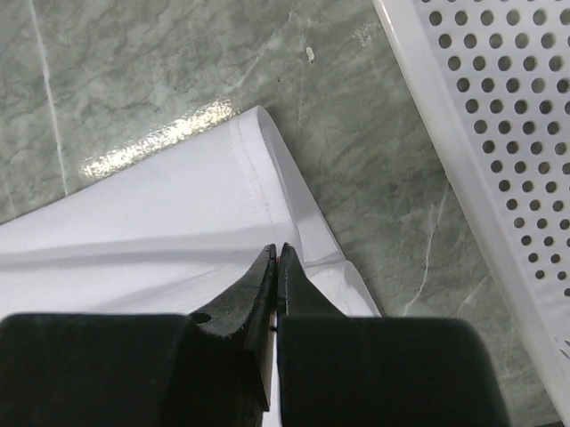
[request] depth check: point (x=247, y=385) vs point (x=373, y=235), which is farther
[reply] Point (x=373, y=235) is more distant.
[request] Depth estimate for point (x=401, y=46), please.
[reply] Approximately 10.4 centimeters.
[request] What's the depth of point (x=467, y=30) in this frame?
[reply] That's 17.2 centimeters.
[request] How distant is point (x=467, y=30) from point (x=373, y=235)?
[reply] ~11.8 centimeters
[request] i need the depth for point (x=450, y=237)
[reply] Depth: 20.7 centimeters.
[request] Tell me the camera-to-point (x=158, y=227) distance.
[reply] Close to 21.1 centimeters.
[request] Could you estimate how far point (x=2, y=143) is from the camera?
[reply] About 21.7 centimeters.
